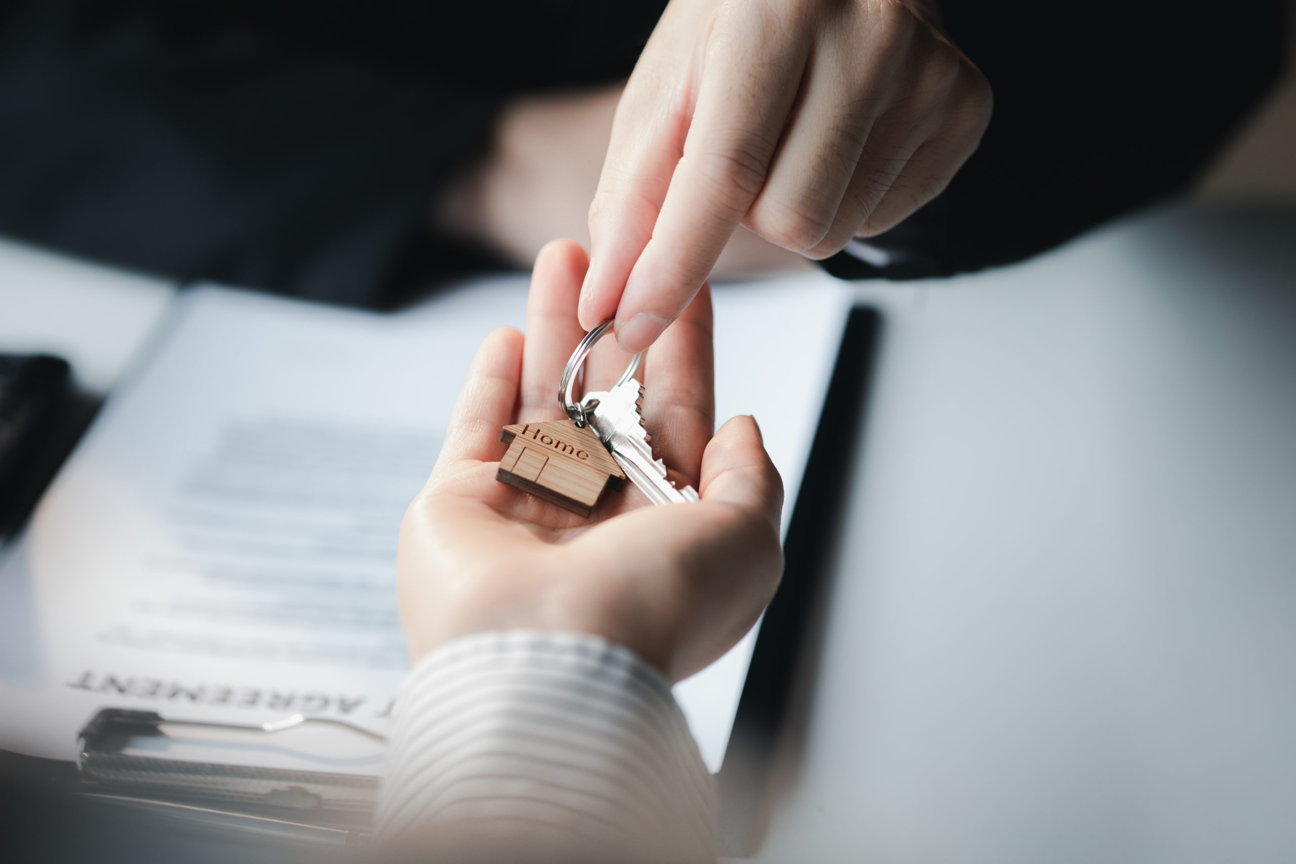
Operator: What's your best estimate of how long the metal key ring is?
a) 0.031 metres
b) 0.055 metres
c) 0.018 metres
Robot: a
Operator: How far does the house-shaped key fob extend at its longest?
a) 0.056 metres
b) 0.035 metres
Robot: b
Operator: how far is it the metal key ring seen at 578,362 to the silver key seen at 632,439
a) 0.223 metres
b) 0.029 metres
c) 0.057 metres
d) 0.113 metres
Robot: b
